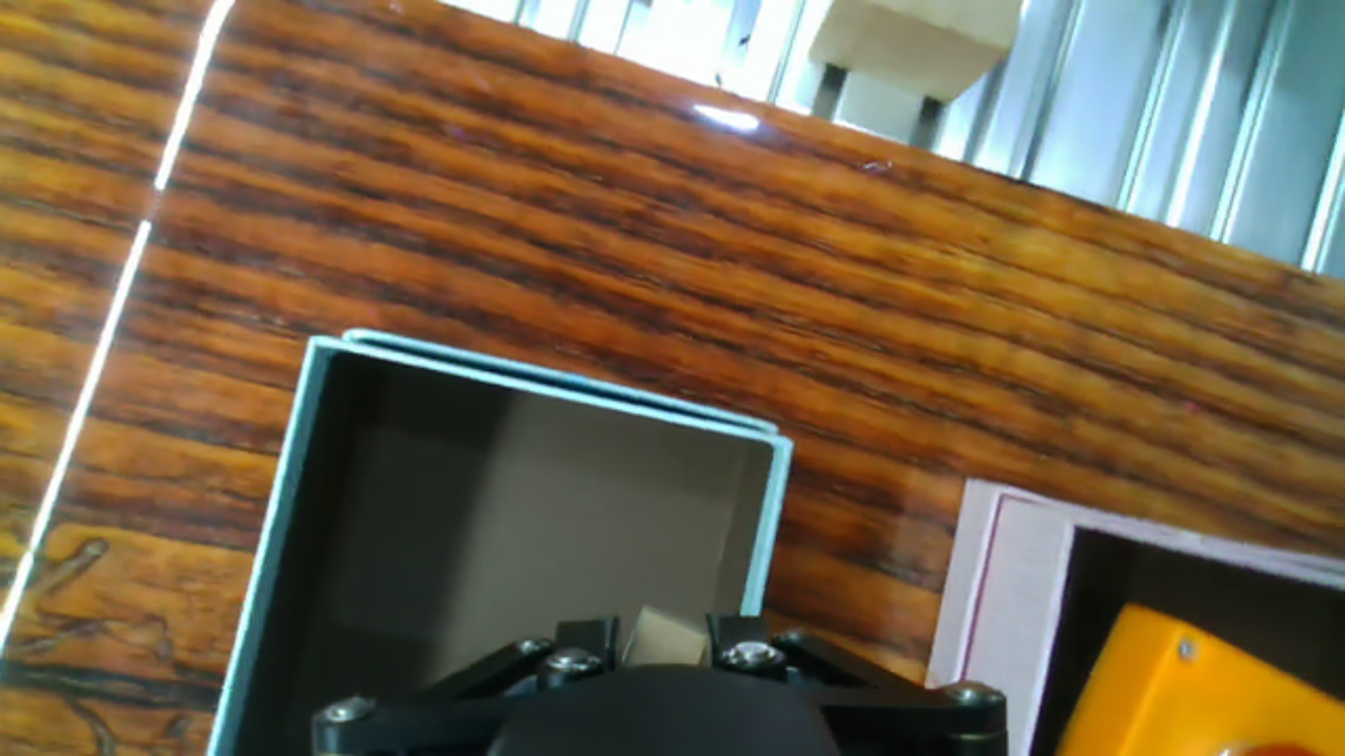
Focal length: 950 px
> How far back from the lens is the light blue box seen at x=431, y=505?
About 0.350 meters
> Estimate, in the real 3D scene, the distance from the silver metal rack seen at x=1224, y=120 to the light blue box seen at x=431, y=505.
About 0.343 meters
